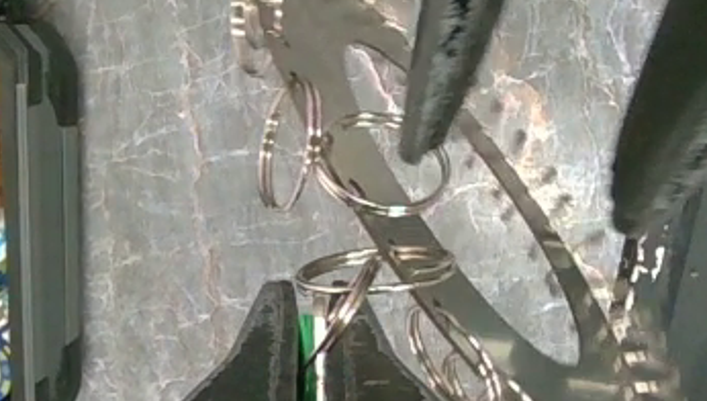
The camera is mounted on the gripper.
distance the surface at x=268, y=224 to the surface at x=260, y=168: 2.8 centimeters
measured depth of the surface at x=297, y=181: 41.8 centimeters
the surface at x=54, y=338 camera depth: 43.3 centimeters
